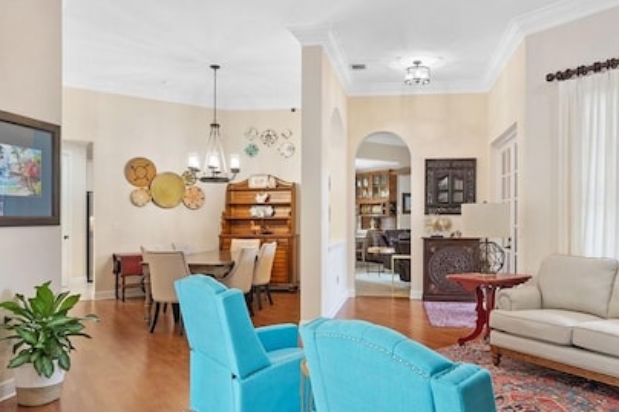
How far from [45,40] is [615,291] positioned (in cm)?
455

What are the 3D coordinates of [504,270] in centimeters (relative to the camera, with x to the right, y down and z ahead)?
(253, 83, 626)

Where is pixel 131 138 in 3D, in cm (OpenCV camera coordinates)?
(-263, -99, 762)

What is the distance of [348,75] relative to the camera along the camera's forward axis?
6.60m

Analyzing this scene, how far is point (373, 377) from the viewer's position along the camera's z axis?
1.27m

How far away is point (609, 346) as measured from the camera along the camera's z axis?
3.07 metres

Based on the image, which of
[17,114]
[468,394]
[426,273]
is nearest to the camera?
[468,394]

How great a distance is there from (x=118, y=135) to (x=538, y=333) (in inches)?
248

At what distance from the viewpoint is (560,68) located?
4507mm

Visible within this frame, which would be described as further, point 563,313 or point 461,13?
point 461,13

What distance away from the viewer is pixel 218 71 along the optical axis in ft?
22.1

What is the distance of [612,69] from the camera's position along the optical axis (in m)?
4.00

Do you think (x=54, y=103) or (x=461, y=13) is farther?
(x=461, y=13)

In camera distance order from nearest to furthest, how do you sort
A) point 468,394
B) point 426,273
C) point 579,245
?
point 468,394
point 579,245
point 426,273

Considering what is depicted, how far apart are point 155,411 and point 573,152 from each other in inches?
152

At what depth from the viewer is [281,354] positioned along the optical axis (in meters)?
2.65

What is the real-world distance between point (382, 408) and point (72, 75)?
701 centimetres

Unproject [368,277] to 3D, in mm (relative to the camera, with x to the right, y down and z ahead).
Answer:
(1201, 1453, 9888)

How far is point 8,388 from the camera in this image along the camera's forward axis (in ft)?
11.2

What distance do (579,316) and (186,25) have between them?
445 centimetres

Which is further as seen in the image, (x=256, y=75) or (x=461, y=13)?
(x=256, y=75)

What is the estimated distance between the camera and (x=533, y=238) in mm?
4728

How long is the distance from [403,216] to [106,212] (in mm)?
7834
